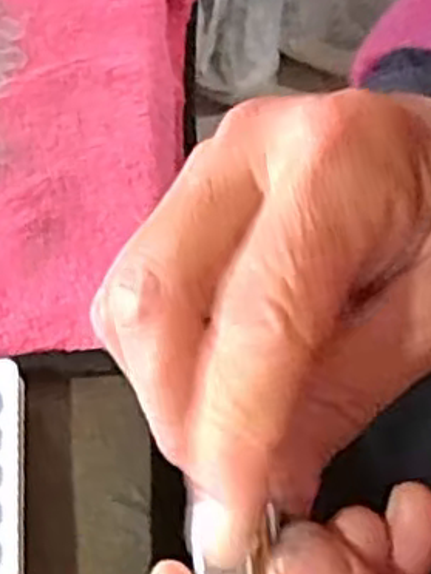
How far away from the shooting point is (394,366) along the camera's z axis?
0.222 meters

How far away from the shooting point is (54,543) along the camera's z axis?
0.971ft

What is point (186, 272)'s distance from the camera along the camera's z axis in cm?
20.7

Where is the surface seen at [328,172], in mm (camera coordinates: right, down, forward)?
(24, -24, 203)

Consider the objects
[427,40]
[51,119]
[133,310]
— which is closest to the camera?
[133,310]

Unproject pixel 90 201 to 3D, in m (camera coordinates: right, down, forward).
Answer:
(-0.045, -0.031, 0.340)

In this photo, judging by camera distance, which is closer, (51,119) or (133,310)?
(133,310)

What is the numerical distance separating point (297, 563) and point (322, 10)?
1.042 meters

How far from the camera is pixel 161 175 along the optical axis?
34.7 cm

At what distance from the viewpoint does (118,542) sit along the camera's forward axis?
29.6 cm

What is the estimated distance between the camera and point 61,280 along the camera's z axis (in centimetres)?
32.8

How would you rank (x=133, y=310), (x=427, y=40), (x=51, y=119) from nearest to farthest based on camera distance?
(x=133, y=310) → (x=427, y=40) → (x=51, y=119)

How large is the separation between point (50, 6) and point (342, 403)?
0.229 m

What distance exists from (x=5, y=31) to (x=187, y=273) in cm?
20.6

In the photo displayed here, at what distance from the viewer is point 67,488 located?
0.304 metres

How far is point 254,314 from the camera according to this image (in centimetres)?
19.7

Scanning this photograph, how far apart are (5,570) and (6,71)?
18.6 centimetres

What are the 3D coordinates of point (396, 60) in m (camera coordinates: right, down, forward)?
(0.050, -0.064, 0.270)

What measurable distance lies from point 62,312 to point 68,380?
0.92 inches

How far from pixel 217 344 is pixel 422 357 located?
52 millimetres

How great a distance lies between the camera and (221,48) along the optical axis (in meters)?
1.135
